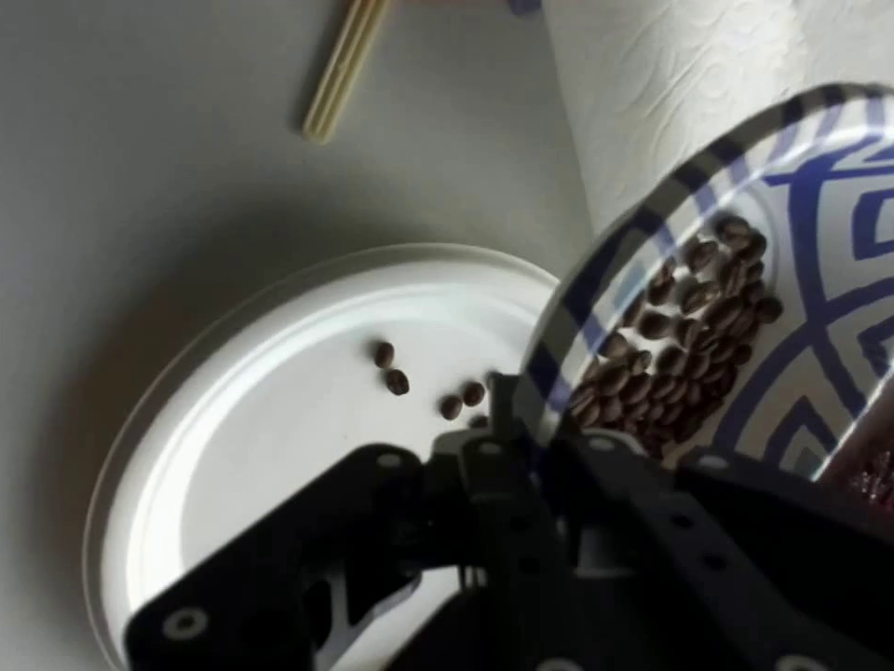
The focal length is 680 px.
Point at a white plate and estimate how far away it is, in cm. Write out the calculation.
Location: (268, 399)
Opposite edges: (85, 552), (513, 257)
Size in pixels = √((513 - 85)² + (552 - 257)²) = 520 px
Physical size ≈ 17.9 cm
Depth = focal length · physical size / size in pixels = 680 · 17.9 / 520 = 23.4 cm
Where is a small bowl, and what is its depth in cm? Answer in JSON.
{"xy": [832, 169], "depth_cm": 15.3}
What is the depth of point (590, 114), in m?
0.213
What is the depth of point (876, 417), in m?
0.413
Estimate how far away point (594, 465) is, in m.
0.124
